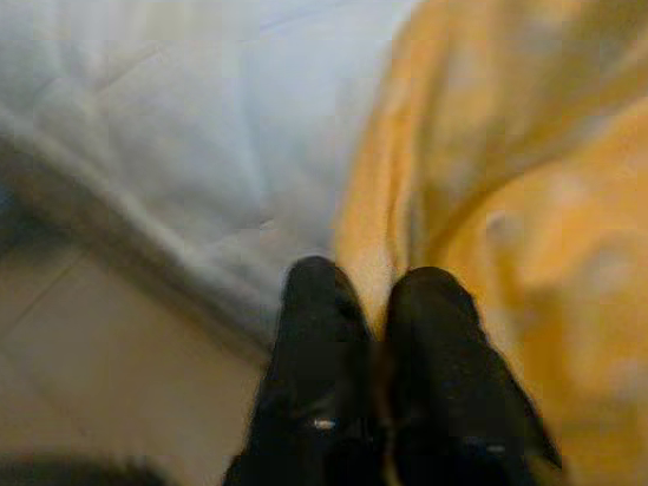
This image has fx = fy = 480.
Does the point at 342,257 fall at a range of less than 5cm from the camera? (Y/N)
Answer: N
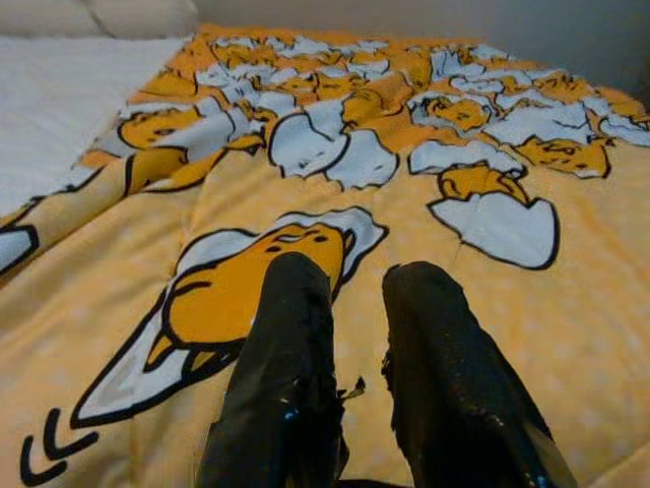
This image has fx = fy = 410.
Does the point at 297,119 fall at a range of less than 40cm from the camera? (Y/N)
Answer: N
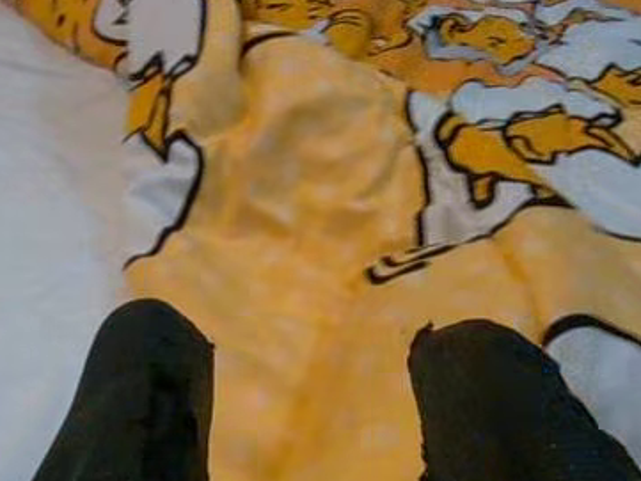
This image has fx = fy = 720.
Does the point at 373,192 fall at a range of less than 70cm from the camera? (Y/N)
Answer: Y
